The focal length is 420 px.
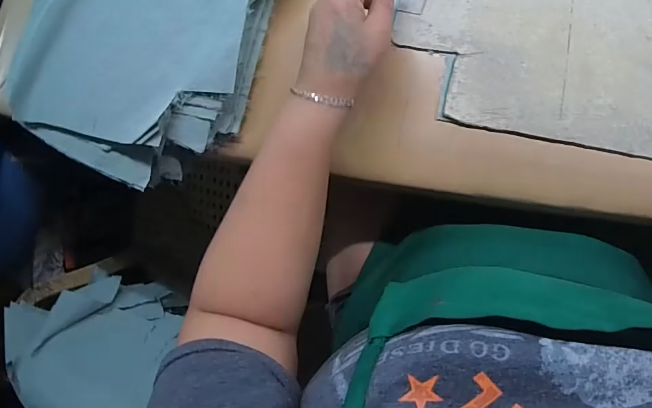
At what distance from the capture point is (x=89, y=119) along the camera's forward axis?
41.8cm

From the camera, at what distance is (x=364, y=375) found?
17.0 centimetres

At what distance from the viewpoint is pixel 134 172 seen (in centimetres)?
40.3

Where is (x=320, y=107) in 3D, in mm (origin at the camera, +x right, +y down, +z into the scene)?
(-5, -64, 278)

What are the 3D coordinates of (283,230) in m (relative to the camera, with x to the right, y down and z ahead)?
(-0.028, 0.017, 0.274)

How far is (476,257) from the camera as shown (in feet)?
1.042

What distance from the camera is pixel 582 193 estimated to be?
281mm

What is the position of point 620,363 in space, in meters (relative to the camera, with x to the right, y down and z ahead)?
(0.127, 0.078, 0.145)

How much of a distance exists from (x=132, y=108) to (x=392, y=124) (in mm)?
262

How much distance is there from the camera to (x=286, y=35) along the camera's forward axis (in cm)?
37.6

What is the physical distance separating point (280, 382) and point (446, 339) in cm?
10.3

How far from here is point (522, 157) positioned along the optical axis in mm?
298

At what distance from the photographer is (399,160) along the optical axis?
13.12 inches

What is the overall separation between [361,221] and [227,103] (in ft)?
0.658

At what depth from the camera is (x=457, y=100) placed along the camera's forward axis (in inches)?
12.48
